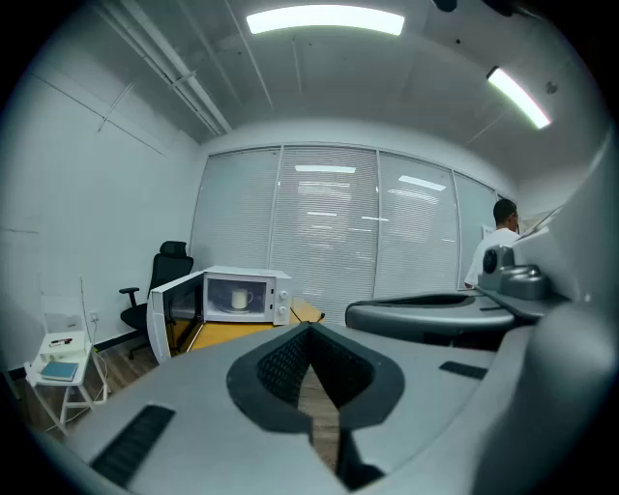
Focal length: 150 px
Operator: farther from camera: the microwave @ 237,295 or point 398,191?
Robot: Point 398,191, I'd say.
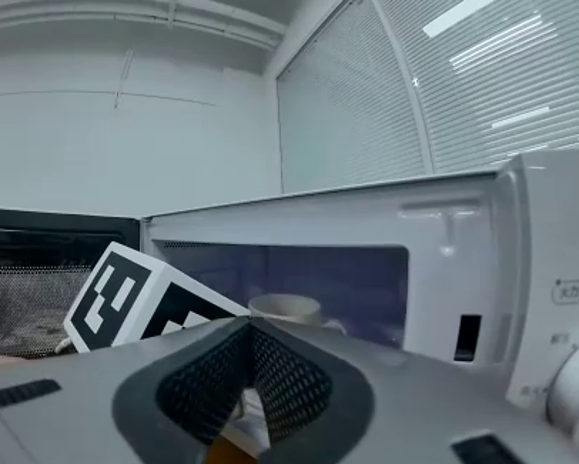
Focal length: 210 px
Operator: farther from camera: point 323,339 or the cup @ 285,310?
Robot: The cup @ 285,310, I'd say.
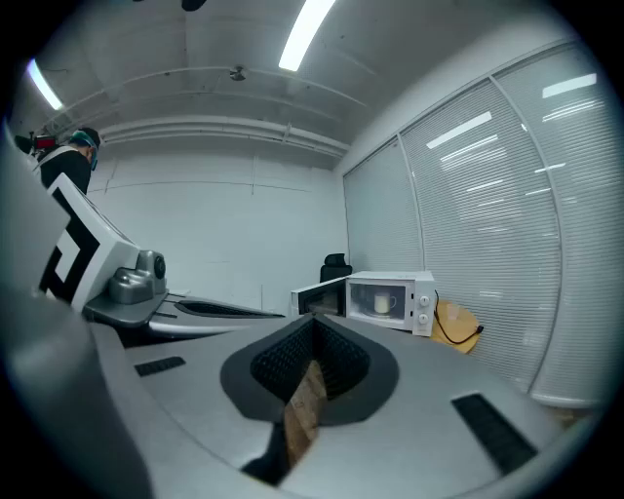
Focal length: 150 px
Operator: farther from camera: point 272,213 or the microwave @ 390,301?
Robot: Point 272,213, I'd say.
